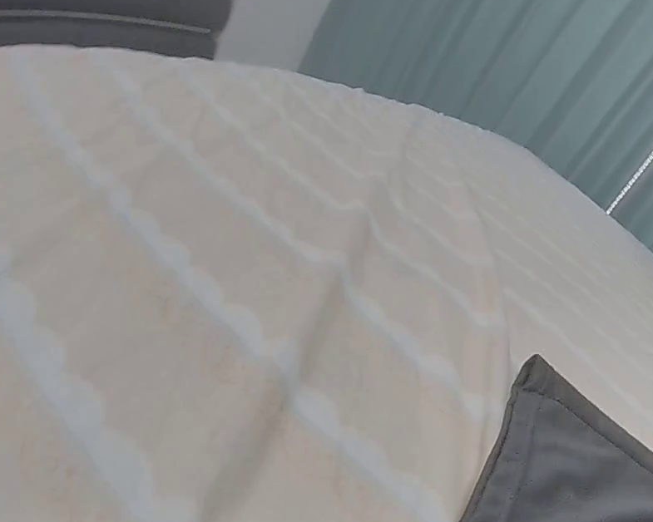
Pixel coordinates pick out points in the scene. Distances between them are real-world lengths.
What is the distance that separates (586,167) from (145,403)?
164.3cm

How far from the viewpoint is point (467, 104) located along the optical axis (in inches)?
68.01

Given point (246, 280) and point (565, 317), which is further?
point (565, 317)

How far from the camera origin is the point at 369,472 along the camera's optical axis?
0.157 meters

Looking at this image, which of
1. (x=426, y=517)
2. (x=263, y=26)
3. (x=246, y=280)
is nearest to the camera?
(x=426, y=517)

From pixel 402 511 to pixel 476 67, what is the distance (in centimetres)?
185.4

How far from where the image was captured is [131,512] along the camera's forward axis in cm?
12.0

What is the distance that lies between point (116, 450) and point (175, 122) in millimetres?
276

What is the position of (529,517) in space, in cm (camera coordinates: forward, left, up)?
(14.5, -8.0, -10.7)

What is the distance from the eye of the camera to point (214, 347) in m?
0.184

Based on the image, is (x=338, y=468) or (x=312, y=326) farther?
(x=312, y=326)

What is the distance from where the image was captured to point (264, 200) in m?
0.306

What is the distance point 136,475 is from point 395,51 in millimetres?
2098

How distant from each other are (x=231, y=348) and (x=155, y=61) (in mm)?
378

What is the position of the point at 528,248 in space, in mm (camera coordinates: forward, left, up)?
(454, -219, 21)

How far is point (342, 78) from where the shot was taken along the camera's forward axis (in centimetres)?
217.5

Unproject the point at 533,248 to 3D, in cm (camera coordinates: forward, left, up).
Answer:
(46.9, -23.3, 2.3)

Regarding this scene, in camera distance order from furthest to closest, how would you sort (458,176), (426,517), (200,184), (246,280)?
1. (458,176)
2. (200,184)
3. (246,280)
4. (426,517)

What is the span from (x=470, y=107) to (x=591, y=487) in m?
1.770

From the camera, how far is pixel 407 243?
332 millimetres

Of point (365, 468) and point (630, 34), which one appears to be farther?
point (630, 34)

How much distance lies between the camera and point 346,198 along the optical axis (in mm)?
355

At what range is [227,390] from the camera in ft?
0.553
